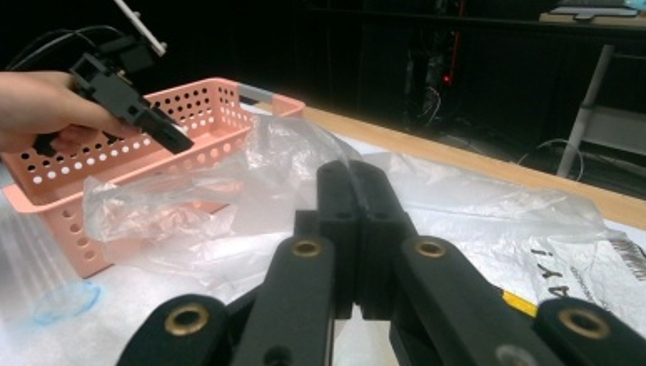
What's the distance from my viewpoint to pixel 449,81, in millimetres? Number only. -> 2054
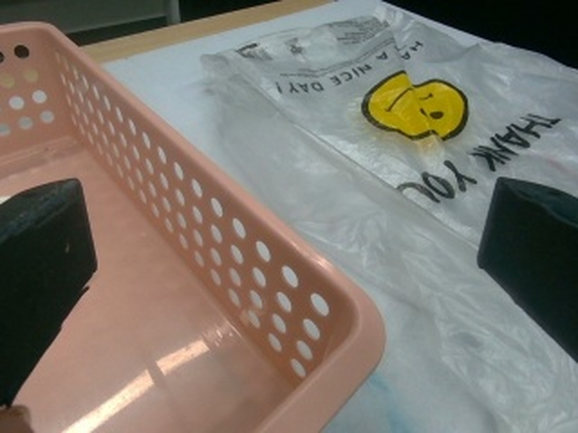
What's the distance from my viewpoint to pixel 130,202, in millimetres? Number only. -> 251
